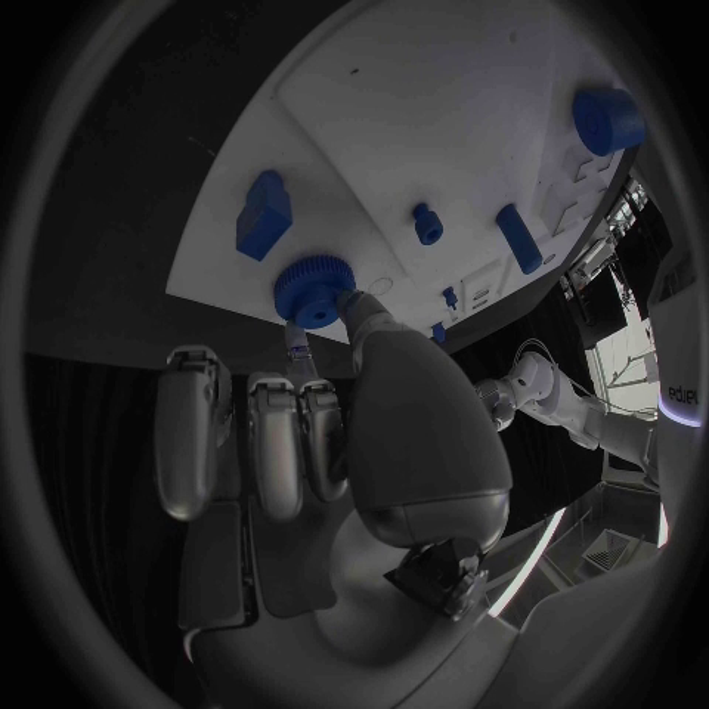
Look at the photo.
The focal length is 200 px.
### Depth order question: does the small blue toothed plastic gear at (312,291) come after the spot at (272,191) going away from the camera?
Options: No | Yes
Yes

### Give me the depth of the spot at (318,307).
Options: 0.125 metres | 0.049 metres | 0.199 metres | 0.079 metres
0.125 metres

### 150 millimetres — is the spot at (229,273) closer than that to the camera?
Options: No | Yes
Yes

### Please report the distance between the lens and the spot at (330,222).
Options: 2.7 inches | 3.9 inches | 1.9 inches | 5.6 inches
3.9 inches

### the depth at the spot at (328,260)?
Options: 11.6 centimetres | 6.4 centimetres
11.6 centimetres

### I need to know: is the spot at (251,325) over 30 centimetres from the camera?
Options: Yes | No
No

